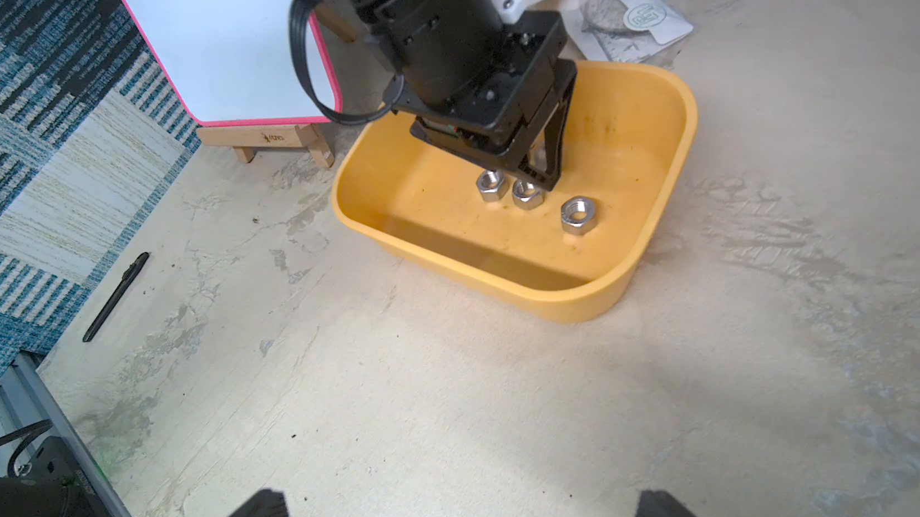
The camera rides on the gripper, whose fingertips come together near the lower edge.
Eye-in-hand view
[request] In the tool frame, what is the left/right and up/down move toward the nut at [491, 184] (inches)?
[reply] 0.9 inches right, 1.1 inches up.
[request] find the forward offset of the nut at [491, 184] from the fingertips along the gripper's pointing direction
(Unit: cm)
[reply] 27.2 centimeters.
